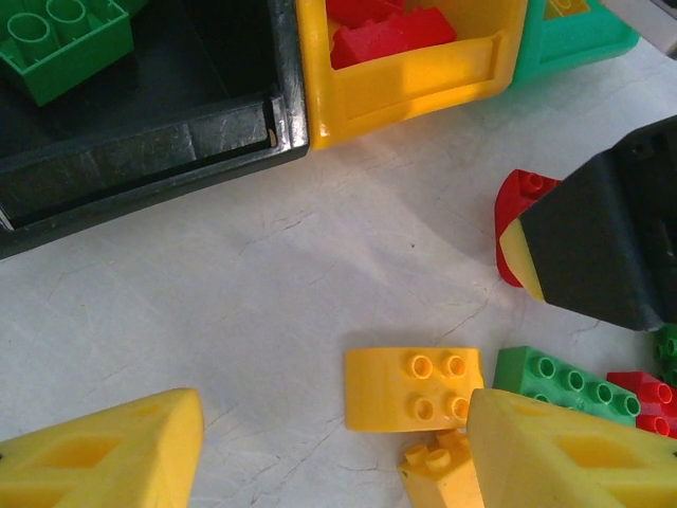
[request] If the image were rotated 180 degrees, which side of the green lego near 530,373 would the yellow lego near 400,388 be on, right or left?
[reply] right
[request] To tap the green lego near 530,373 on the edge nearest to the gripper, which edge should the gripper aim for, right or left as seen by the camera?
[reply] left
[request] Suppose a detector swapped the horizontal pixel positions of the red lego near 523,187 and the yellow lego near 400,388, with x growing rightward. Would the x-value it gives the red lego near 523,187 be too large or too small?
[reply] too small
